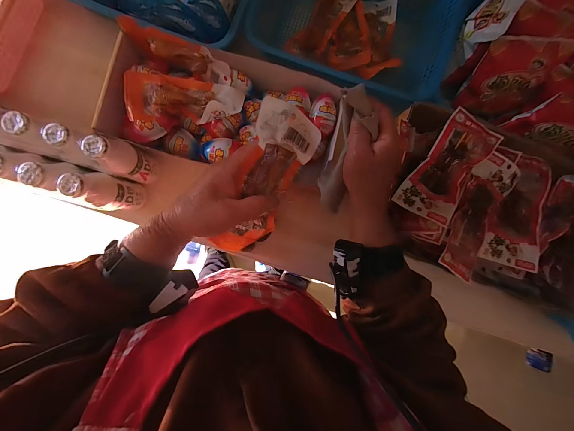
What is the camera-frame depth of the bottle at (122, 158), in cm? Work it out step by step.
Edge pixels: (84, 137), (154, 177)
Physical span across the line of sight ≈ 12.5 cm
Apparent span = √((154 − 84)² + (177 − 137)²) = 81 px
Focal length ≈ 270 px
Depth = focal length × physical span / apparent span = 270 × 12.5 / 81 = 41.7 cm
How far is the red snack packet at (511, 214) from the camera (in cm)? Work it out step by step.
Edge pixels: (535, 157), (506, 266)
Physical span across the line of sight ≈ 18.2 cm
Apparent span = √((535 − 506)² + (266 − 157)²) = 113 px
Depth = focal length × physical span / apparent span = 270 × 18.2 / 113 = 43.5 cm
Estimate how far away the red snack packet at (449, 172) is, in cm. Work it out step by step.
Edge pixels: (476, 119), (416, 214)
Physical span across the line of sight ≈ 16.9 cm
Apparent span = √((476 − 416)² + (214 − 119)²) = 112 px
Depth = focal length × physical span / apparent span = 270 × 16.9 / 112 = 40.7 cm
